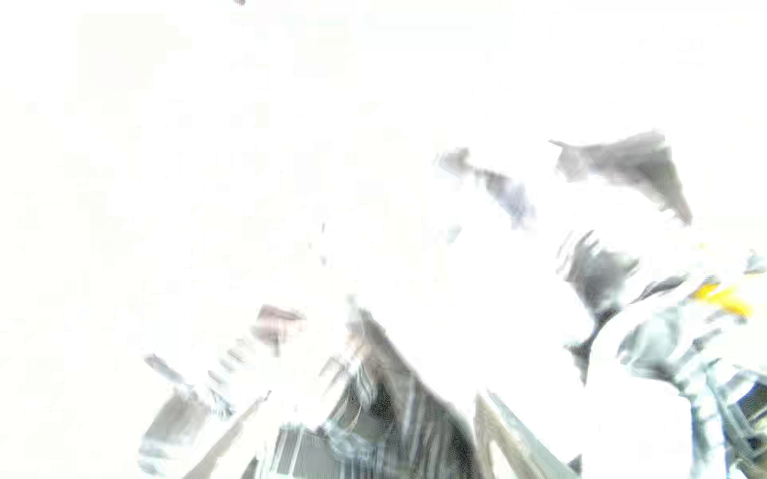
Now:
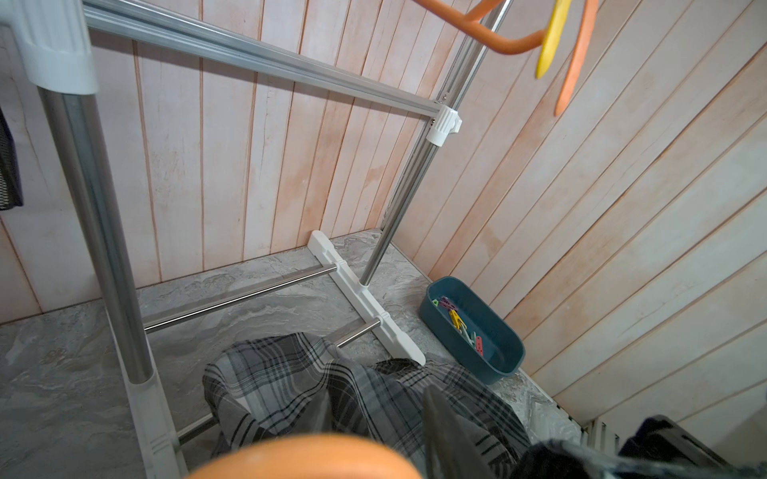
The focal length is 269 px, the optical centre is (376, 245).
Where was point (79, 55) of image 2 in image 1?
out of view
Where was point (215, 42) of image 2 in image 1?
out of view
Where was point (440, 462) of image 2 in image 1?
on the gripper
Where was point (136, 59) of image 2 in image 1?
out of view
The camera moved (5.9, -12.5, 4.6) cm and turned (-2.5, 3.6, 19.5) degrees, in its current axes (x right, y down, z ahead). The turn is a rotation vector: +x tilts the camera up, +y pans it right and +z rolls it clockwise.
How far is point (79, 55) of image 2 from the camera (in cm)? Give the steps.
In image 1: out of view, so can't triangulate
Estimated depth: about 13.5 cm
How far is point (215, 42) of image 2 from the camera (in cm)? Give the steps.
In image 1: out of view, so can't triangulate
Estimated depth: about 30.9 cm
